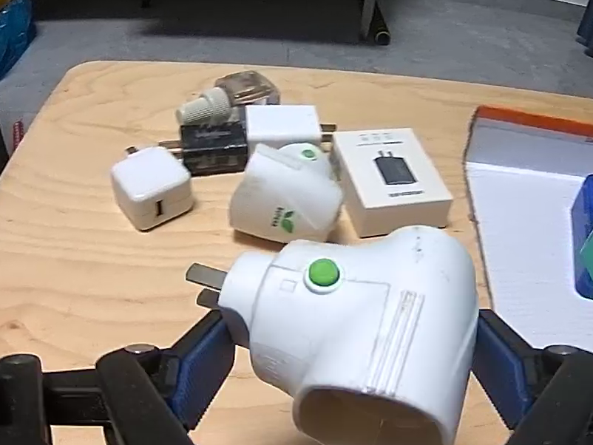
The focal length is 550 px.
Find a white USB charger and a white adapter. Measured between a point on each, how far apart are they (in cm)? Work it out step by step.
White USB charger: at (152, 187), depth ≈ 29.7 cm
White adapter: at (280, 125), depth ≈ 35.7 cm
Difference in the image plane ≈ 7.8 cm
Depth difference = 35.7 - 29.7 = 6.0 cm
Total distance = √(difference in the image plane² + depth difference²) = √(7.8² + 6.0²) = 9.8 cm
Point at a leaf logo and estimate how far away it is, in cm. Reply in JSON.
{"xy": [287, 225], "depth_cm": 29.2}
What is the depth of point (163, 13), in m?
1.336
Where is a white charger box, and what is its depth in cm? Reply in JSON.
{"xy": [398, 179], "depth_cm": 33.1}
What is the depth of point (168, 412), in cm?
7.8
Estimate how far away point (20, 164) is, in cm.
33.3
